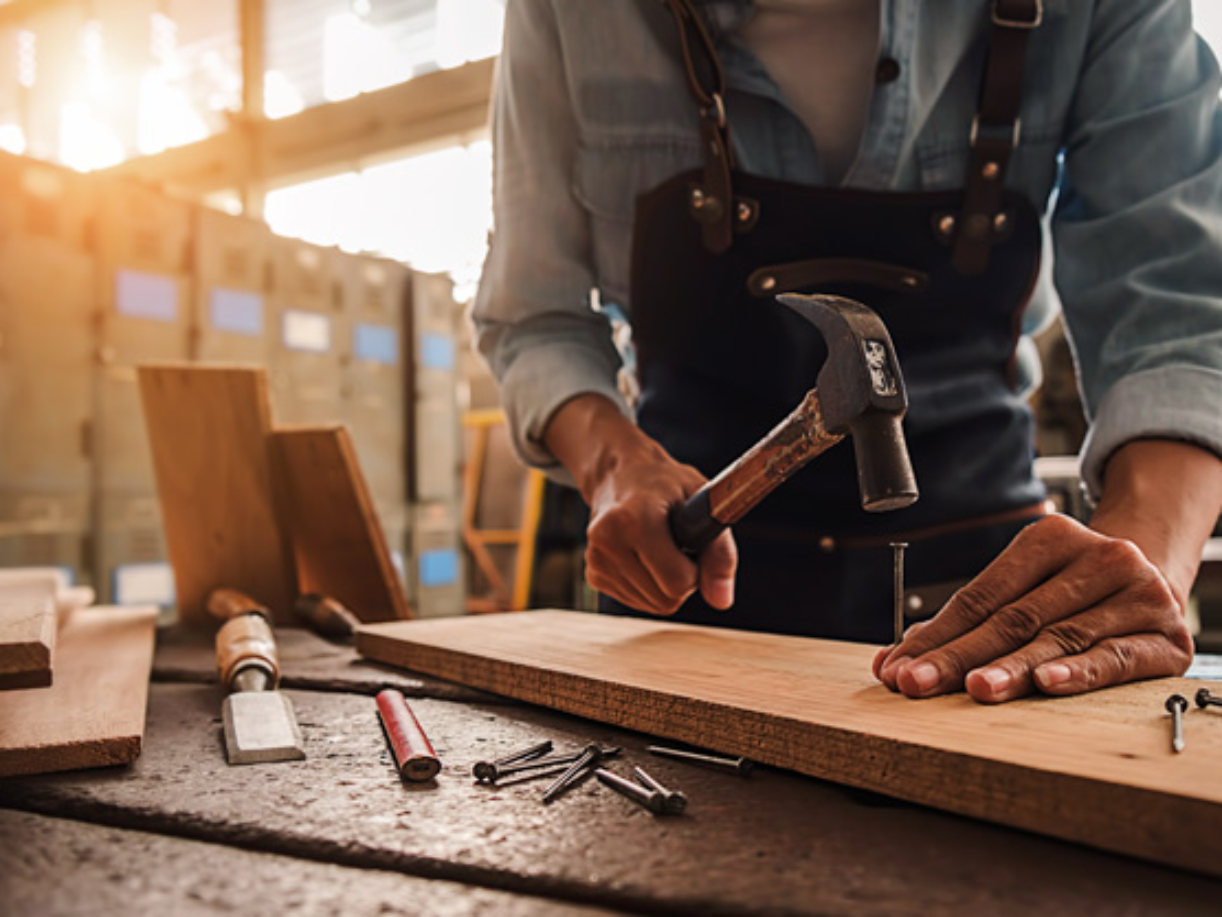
Query: What's the z-distance of the shirt cuff located at x=1181, y=421 from the camera? Give it in mm.
Result: About 902mm
Query: between the chisel located at x=251, y=685 and the point at x=1185, y=64 which is further from camera
Result: The point at x=1185, y=64
Query: How much is the distance from the point at x=1185, y=64 to the hammer located at x=820, y=425? Give it in mm.
Result: About 540mm
